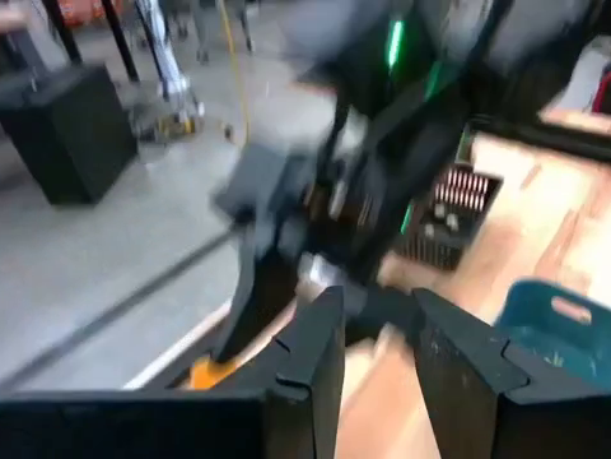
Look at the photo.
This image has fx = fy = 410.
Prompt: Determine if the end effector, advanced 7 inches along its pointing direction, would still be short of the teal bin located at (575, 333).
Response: yep

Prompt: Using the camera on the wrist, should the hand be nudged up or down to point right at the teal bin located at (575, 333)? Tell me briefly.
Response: Move the hand down.

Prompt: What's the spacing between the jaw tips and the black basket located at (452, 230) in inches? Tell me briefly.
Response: roughly 17.0 inches

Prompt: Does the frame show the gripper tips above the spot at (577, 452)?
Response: Yep.

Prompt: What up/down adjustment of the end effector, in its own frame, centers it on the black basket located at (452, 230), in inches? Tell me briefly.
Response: Shift 4.7 inches down.

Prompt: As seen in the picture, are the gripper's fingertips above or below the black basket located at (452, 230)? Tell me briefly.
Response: The gripper's fingertips appear below the black basket located at (452, 230) in the picture.

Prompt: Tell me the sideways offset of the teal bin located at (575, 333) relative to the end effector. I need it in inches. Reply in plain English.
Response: For the teal bin located at (575, 333): 7.9 inches to the right.

